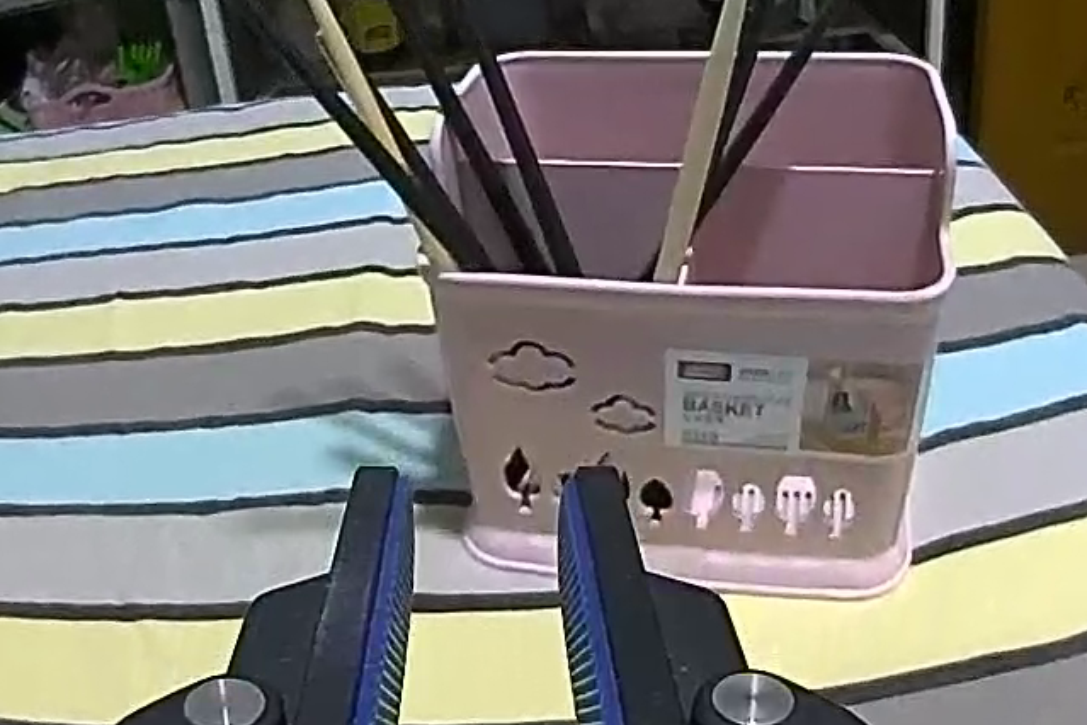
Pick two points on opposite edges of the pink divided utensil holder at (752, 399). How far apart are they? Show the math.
Physical size ≈ 13.7 cm
Edge pixels: (435, 318), (935, 326)
Size in the image = sqrt((935 - 435)^2 + (326 - 318)^2) = 500 px
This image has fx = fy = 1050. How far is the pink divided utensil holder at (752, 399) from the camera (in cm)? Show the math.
Distance = focal length * physical size / size in the image = 1050 * 13.7 / 500 = 28.8 cm
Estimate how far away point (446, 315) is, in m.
0.295
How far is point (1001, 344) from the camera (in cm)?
38.8
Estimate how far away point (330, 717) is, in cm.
8.1
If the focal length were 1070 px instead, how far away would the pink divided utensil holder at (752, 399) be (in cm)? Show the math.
Distance = focal length * physical size / size in the image = 1070 * 13.7 / 500 = 29.3 cm
